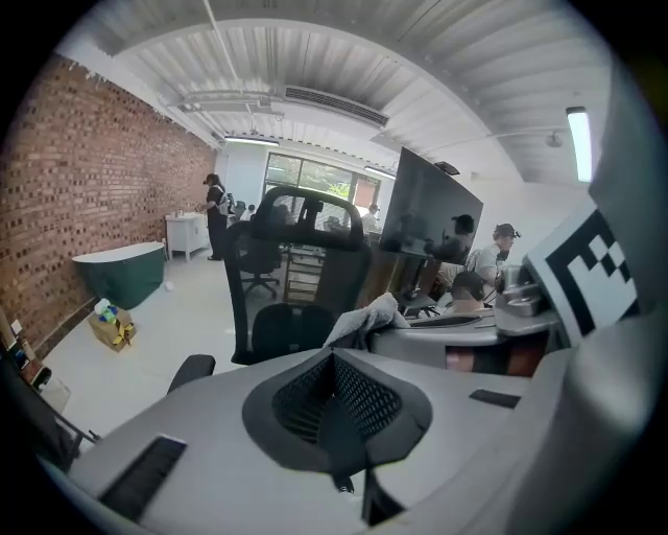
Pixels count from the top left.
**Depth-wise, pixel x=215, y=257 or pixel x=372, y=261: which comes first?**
pixel x=372, y=261

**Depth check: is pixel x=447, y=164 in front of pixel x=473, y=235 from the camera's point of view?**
Yes

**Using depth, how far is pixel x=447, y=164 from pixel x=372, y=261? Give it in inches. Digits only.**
45.2

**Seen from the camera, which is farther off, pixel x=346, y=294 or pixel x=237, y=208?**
pixel x=237, y=208

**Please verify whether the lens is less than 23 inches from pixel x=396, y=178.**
No

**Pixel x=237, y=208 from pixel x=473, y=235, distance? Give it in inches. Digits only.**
169.8

